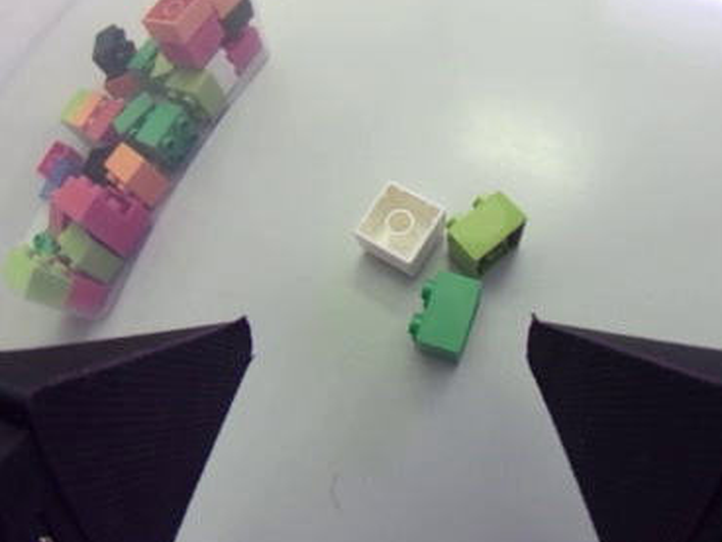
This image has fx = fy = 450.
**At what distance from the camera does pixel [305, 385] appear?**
21.1cm

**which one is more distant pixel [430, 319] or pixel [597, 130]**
pixel [597, 130]

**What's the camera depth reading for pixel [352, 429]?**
19.9cm

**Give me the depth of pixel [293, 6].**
31.1cm

